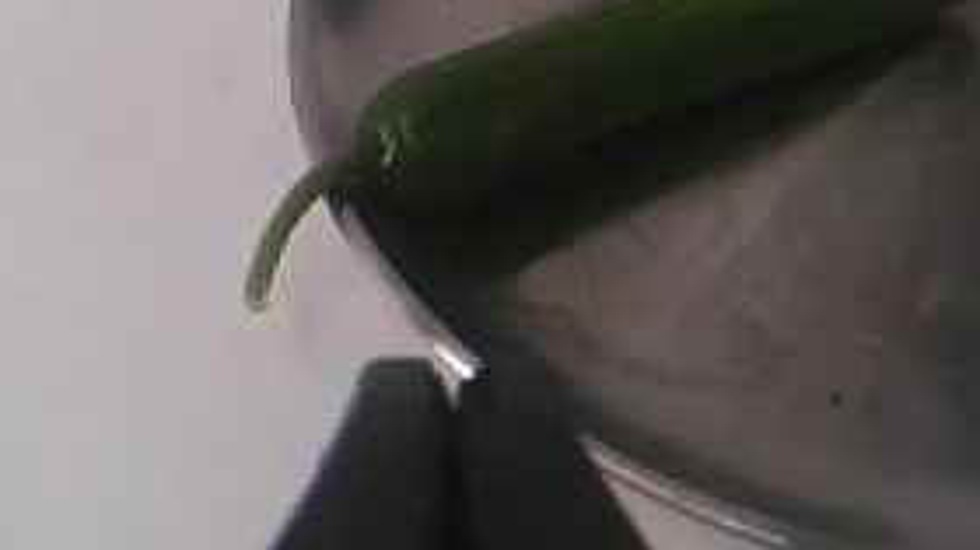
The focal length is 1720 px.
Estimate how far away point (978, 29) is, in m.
0.328
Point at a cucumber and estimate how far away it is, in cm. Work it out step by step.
Location: (516, 103)
Edge pixels: (574, 11), (623, 127)
Apparent size = sqrt((623 - 574)^2 + (127 - 11)^2) = 126 px
Physical size ≈ 2.3 cm
Distance from the camera = focal length * physical size / apparent size = 1720 * 2.3 / 126 = 31.4 cm
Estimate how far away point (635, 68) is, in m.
0.305
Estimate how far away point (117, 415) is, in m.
0.281
